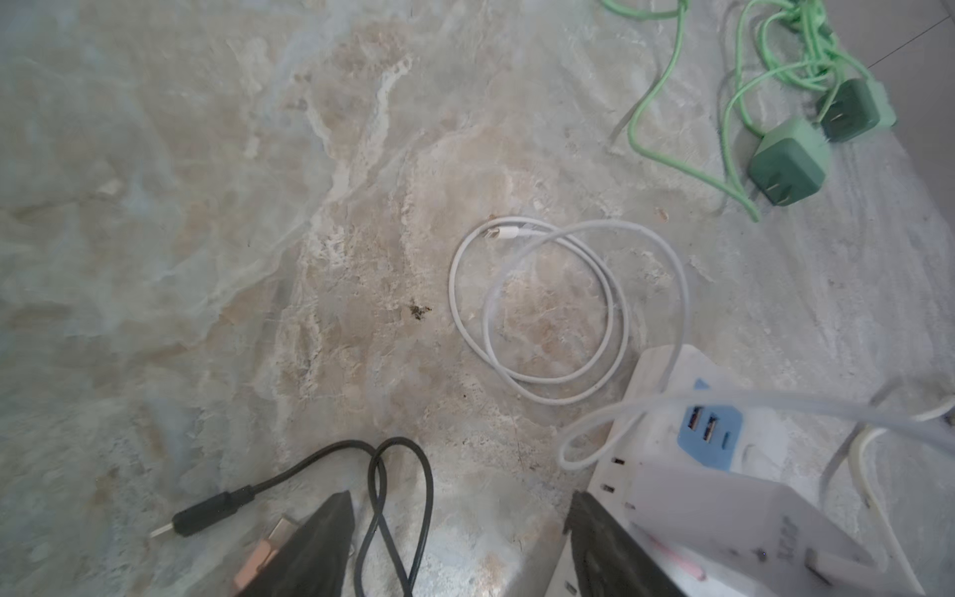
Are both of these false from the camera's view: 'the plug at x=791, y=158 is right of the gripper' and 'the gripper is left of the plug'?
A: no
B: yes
A
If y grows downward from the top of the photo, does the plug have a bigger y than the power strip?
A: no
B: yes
A
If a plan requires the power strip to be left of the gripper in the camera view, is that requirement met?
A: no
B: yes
A
